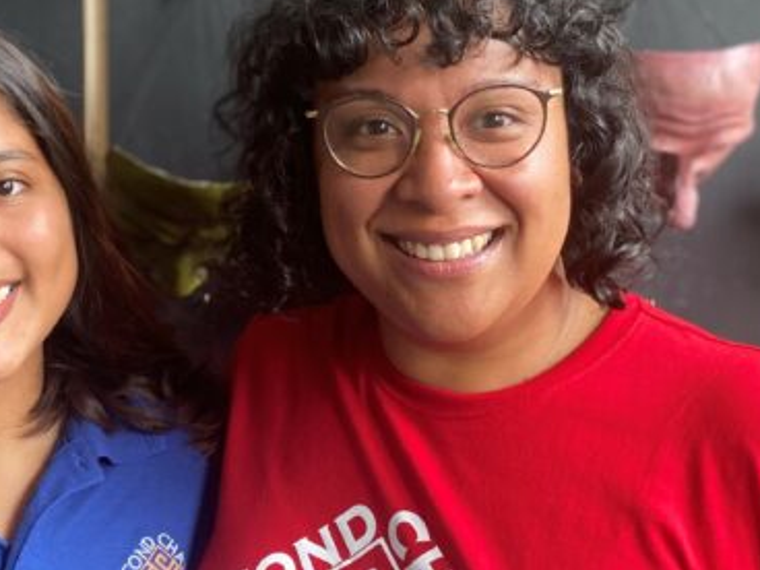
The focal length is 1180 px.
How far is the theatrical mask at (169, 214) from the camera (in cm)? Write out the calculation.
Edges: (113, 148), (198, 294)
Actual size ≈ 17.2 cm
Size in pixels = √((198 - 113)² + (294 - 148)²) = 169 px
Distance = focal length × actual size / size in pixels = 1180 × 17.2 / 169 = 120.1 cm
